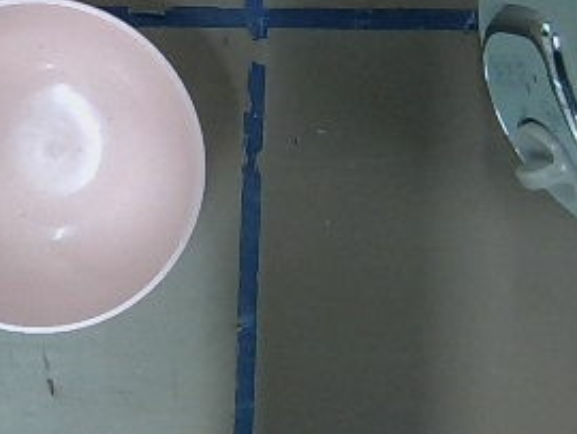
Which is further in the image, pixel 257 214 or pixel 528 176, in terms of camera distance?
pixel 257 214

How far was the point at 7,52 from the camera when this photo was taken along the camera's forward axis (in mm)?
452

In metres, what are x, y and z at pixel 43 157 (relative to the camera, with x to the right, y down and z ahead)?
(-0.121, -0.030, 0.481)

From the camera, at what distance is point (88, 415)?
20.29 inches

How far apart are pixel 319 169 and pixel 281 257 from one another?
4.9 centimetres

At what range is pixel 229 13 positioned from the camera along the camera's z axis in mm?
483

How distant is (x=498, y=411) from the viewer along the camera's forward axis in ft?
1.77

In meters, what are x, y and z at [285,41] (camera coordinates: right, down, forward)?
(-0.002, -0.086, 0.489)

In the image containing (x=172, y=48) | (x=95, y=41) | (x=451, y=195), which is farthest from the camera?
(x=451, y=195)

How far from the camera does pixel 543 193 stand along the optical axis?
518mm

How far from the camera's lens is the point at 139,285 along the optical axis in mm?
455

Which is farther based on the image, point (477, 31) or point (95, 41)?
point (477, 31)

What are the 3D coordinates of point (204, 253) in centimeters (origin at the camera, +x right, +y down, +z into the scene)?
(-4.3, 1.9, 50.5)

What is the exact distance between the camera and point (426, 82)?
0.50m

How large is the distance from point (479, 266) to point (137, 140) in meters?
0.18

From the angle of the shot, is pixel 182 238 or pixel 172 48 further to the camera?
pixel 172 48

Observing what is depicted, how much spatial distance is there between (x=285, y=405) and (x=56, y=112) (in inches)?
7.61

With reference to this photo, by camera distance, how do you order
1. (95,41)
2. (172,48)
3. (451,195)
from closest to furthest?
(95,41)
(172,48)
(451,195)

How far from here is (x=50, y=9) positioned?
41.2cm

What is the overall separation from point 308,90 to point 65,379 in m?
0.20

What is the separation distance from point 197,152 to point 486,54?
139 millimetres

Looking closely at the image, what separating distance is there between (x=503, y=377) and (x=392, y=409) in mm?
59

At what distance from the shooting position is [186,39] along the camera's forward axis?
0.48 meters
